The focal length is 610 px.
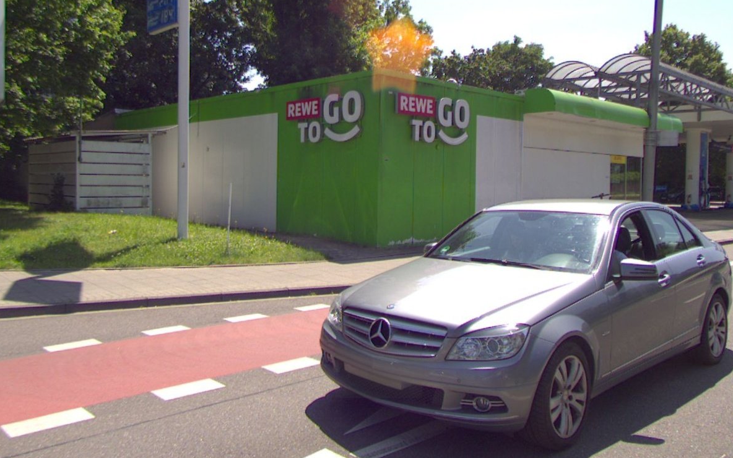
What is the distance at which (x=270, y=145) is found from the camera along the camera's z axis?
15.9 m

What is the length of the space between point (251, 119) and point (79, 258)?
7.25m

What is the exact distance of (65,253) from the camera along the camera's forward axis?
34.6 feet

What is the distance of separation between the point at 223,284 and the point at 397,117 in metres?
6.31

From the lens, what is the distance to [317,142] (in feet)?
47.9

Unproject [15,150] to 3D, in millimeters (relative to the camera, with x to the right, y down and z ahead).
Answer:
(-13090, -2803, 21663)

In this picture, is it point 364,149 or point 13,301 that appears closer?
point 13,301

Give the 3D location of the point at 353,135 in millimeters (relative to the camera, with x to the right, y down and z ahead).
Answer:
(-315, -1996, 13653)

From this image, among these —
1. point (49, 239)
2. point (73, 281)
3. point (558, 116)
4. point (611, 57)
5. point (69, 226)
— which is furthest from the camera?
point (611, 57)

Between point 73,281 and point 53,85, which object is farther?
point 53,85

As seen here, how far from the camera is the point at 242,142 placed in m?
16.8

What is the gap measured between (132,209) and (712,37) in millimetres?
59923

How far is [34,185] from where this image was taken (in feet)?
59.4

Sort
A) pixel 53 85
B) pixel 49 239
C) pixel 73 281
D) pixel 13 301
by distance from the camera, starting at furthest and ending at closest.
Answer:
pixel 53 85 → pixel 49 239 → pixel 73 281 → pixel 13 301

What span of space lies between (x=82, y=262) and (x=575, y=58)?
69.8 ft

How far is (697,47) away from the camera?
60192 mm

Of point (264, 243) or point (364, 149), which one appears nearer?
point (264, 243)

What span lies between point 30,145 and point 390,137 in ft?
39.9

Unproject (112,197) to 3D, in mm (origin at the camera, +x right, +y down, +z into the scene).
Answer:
(-7018, -842, 16409)

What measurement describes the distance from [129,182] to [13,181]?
47.5 ft

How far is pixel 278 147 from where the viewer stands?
15.7 metres

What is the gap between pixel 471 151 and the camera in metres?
15.6

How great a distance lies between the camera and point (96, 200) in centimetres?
1610
